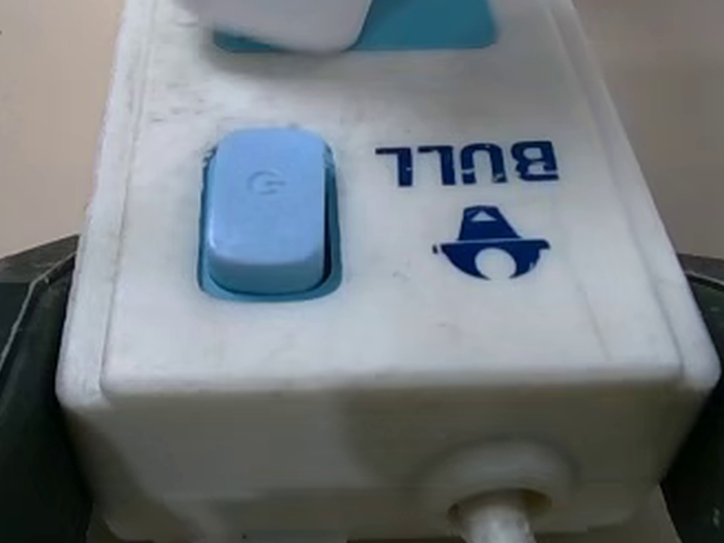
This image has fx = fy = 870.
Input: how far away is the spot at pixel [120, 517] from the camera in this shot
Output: 0.082 m.
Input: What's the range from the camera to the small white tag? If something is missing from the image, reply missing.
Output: missing
